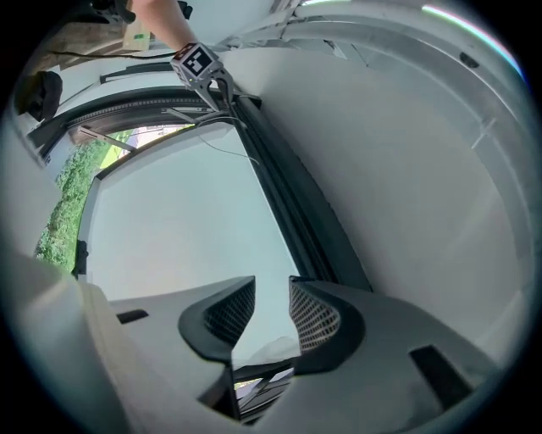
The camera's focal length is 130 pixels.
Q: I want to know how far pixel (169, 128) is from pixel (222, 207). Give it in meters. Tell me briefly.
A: Around 0.470 m.
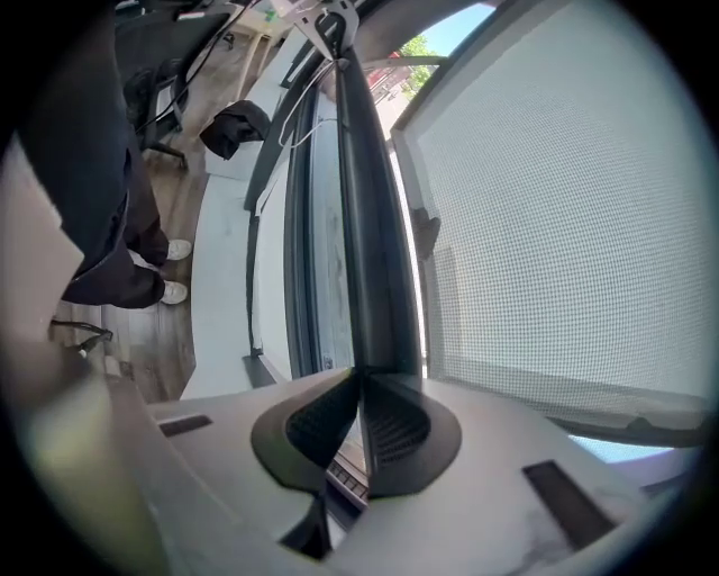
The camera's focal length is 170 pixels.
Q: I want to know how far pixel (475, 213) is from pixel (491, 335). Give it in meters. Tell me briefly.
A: Around 0.252 m.
